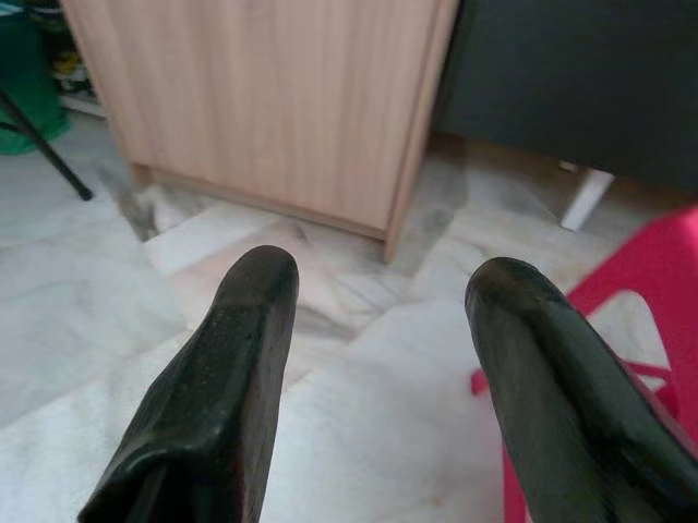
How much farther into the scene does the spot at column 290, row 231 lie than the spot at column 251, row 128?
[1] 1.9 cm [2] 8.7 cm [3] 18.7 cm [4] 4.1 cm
3
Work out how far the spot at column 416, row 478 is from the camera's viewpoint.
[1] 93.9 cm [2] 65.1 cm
2
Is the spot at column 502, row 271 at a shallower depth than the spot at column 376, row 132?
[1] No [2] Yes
2
